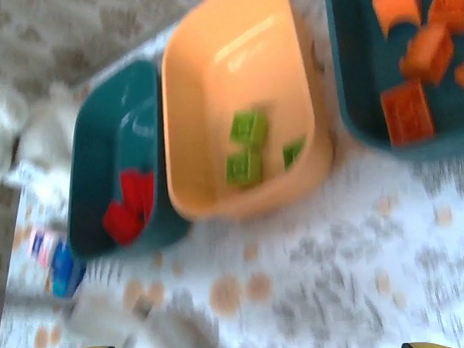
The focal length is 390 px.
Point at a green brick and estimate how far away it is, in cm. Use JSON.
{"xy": [249, 128], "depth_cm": 39.8}
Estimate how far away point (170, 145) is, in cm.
40.5
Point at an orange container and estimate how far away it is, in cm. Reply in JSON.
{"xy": [238, 54], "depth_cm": 46.2}
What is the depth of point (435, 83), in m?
0.315
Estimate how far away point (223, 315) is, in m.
0.395
